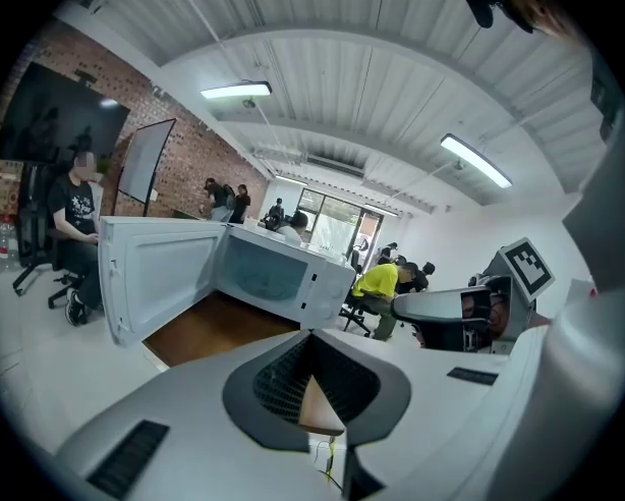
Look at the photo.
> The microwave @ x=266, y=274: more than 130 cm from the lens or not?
No.
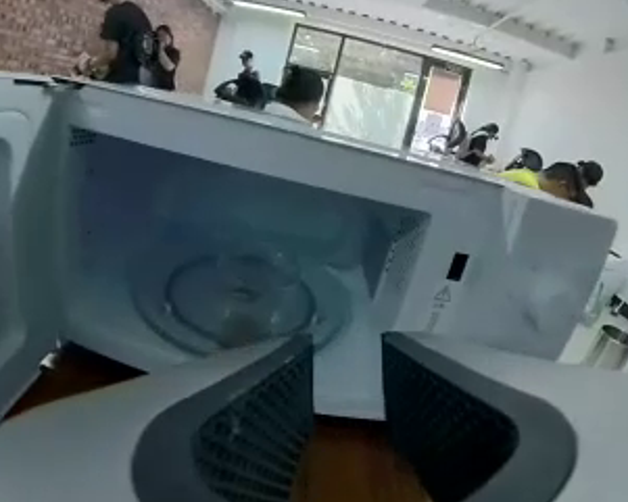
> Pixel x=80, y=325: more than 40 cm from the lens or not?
No.
